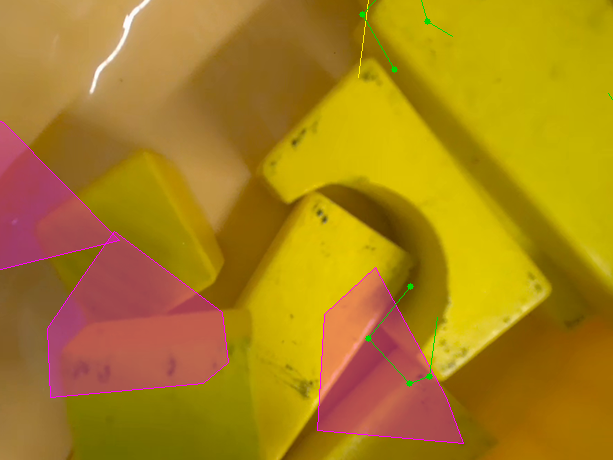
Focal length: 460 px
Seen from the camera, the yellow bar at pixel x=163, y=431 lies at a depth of 64 mm.
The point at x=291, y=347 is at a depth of 111 mm.
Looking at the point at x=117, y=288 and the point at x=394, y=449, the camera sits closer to the point at x=117, y=288.
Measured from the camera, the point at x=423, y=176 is 100 mm away.
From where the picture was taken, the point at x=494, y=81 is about 98 mm away.
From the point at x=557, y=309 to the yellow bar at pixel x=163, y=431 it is 96 mm.
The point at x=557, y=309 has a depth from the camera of 120 mm.
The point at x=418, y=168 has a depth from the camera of 100 mm.
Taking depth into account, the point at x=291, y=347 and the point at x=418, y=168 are 46 mm apart.
